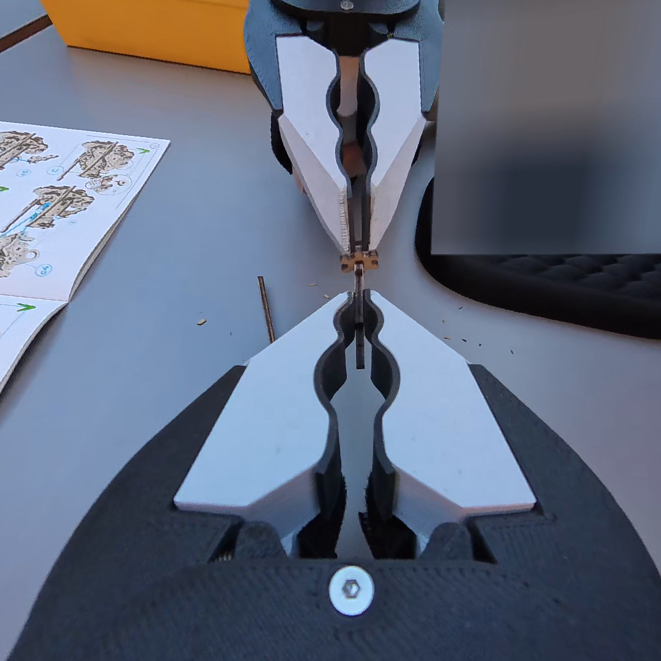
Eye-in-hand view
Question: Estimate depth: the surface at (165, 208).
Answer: 25.3 centimeters.

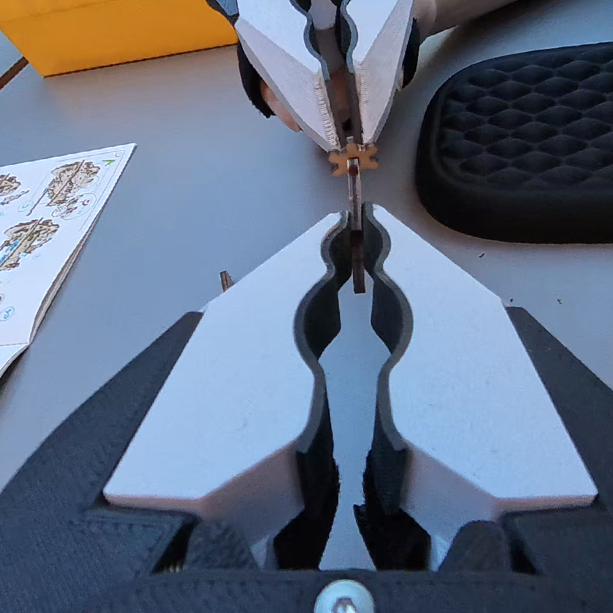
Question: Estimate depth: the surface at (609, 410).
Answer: 7.3 centimeters.

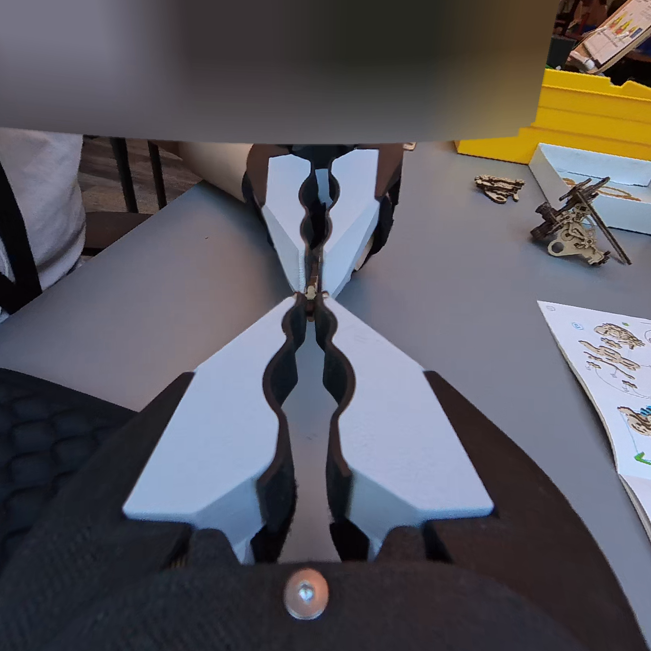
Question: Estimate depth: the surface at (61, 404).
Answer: 17.1 centimeters.

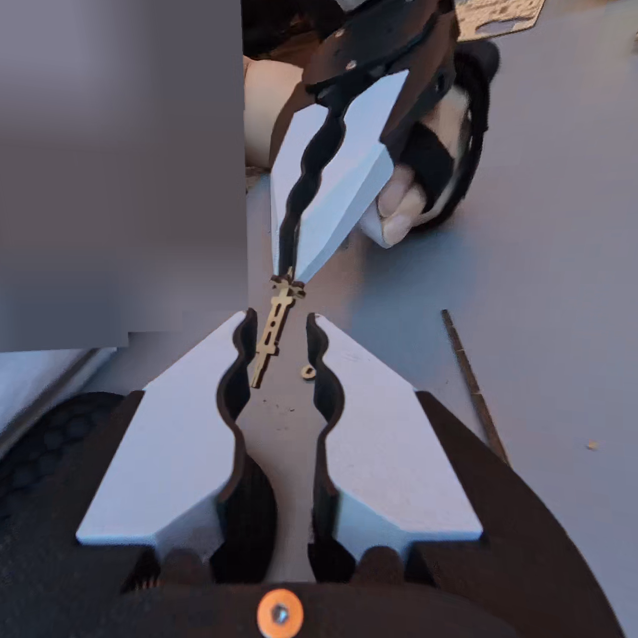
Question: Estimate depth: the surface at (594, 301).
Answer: 20.5 centimeters.

